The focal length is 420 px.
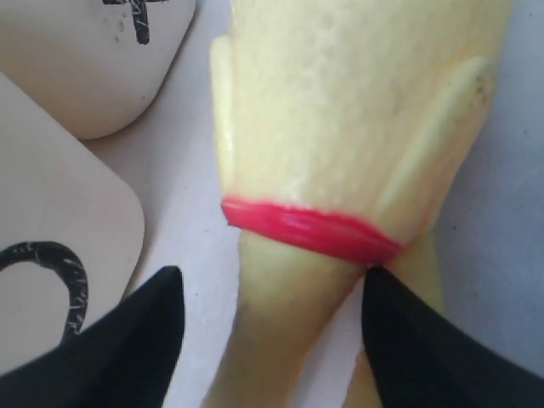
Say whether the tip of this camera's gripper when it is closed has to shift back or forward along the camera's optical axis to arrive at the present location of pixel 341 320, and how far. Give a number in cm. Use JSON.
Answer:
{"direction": "forward", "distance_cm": 5.1}

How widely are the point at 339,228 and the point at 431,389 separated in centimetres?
3.5

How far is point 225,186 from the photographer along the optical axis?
111 millimetres

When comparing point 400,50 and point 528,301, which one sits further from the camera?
point 528,301

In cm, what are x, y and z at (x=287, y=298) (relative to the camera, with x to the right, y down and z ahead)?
(0.4, 2.7, 10.0)

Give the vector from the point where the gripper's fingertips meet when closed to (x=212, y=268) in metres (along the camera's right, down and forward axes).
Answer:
(-0.030, 0.009, 0.086)

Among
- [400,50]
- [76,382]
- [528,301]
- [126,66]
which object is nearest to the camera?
[76,382]

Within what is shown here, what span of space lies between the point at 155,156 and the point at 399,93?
19.8 centimetres

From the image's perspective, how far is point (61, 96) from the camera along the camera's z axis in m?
0.24

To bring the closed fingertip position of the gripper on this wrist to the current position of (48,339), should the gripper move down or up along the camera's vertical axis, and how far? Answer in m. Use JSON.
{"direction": "down", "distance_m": 0.031}

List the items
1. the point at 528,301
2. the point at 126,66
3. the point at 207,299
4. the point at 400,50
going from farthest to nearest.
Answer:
the point at 126,66 > the point at 207,299 > the point at 528,301 > the point at 400,50

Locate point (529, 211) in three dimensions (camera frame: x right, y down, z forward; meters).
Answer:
(0.102, 0.010, 0.166)

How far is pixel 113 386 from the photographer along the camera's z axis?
7.1 cm

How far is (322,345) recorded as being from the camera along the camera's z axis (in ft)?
0.55

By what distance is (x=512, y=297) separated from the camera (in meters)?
0.15

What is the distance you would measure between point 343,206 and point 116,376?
0.06 m

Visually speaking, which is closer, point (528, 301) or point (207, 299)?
point (528, 301)

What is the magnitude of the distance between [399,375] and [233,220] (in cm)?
5.2

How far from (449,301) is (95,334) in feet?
0.42

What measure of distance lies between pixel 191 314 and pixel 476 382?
0.498 ft

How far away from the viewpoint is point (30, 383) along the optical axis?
0.06m

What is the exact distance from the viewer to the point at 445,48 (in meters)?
0.09

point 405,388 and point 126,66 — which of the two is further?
point 126,66

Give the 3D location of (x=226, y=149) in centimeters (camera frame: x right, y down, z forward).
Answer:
(-1.2, -1.0, 11.1)

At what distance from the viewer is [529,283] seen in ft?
0.50

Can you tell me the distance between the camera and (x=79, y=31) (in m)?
0.22

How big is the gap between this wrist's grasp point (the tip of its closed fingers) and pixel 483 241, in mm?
95
